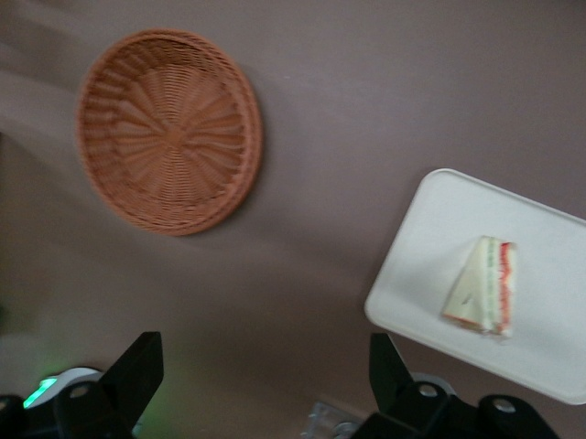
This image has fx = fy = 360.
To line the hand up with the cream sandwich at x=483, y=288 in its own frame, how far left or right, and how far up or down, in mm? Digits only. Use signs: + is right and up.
[+276, -91]
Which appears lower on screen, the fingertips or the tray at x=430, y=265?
the fingertips
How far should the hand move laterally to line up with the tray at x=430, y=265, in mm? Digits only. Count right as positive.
+223
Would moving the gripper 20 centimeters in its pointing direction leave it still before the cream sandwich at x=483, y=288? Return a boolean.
true
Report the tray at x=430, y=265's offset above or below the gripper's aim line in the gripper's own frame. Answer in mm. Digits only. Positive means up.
-75
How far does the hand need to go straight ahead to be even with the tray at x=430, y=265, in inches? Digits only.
14.8
